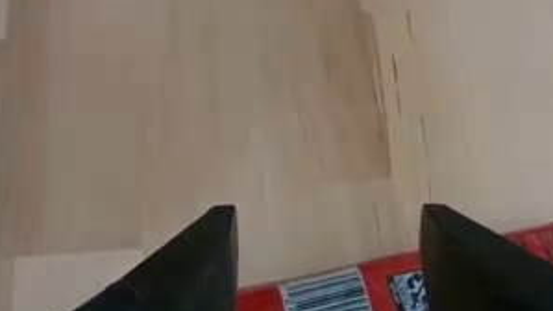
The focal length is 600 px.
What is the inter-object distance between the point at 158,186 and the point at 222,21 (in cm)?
7.0

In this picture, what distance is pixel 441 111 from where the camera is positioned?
0.238 metres

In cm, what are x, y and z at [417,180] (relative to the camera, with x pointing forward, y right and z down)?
(22.6, 5.3, 0.9)

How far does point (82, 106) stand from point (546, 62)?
0.193m

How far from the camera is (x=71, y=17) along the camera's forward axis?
0.718 ft

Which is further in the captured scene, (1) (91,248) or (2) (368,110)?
(2) (368,110)

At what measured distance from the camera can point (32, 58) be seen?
0.211 m

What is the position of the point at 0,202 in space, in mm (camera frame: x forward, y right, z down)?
(193, -89, 15)

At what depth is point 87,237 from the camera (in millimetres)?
195

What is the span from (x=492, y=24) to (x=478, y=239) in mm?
193

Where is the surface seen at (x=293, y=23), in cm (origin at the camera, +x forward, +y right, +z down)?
(23.7, 0.7, -5.3)

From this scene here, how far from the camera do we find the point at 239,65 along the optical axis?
0.742 ft

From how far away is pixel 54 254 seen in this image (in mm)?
192

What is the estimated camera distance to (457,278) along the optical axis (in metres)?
0.089

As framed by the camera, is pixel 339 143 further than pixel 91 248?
Yes

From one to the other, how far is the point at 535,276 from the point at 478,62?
18.9 centimetres

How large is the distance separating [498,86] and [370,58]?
0.056m

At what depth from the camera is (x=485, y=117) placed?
241 millimetres

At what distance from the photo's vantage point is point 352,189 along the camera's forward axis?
0.718ft

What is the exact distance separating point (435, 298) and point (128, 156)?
0.135m

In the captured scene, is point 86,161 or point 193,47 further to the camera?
point 193,47
